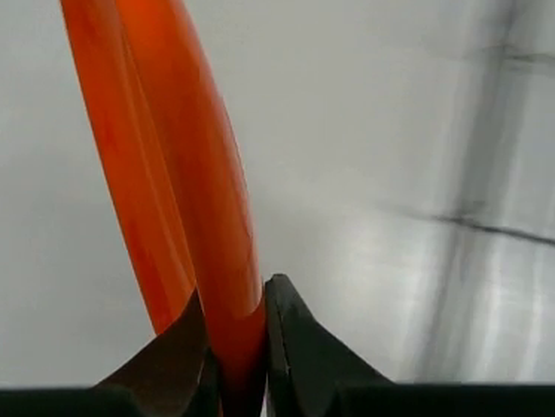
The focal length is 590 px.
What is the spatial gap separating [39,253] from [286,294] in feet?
1.10

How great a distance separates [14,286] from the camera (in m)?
0.41

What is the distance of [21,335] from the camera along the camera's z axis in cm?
40.7

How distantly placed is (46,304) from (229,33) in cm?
23.4

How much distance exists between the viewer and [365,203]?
1.340 feet

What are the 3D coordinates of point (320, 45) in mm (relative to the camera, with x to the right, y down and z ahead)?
(31, -117, 419)

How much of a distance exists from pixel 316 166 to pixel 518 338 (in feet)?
0.59

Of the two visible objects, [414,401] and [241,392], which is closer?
[414,401]

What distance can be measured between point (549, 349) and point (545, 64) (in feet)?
0.64

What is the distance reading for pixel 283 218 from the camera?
0.41 meters

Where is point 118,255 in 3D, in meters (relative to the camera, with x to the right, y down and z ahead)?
(-0.112, 0.033, 0.410)

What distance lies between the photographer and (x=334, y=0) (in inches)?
16.62

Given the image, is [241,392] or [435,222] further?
[435,222]

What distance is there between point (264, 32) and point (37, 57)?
0.554 ft

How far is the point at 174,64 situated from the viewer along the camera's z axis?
8.4cm

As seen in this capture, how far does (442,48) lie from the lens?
41.6 cm

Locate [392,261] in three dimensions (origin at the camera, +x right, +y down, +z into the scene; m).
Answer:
(0.078, 0.036, 0.404)

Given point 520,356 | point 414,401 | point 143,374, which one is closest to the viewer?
point 414,401

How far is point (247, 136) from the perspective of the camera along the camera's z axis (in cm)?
41.5

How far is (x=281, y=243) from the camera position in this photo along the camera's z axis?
0.41 metres

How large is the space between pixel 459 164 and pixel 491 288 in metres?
0.09

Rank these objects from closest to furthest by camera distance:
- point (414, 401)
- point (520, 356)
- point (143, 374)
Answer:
point (414, 401)
point (143, 374)
point (520, 356)
